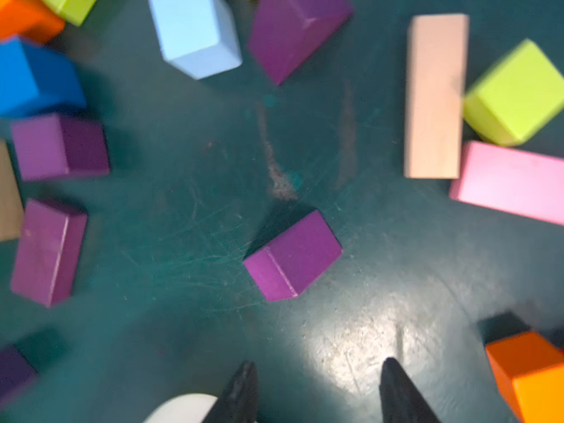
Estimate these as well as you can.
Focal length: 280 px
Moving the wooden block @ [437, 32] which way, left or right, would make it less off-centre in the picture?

Left.

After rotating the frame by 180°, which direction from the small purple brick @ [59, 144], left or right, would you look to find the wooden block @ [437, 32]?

Left.

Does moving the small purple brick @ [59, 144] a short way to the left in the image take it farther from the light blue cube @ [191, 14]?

Yes.

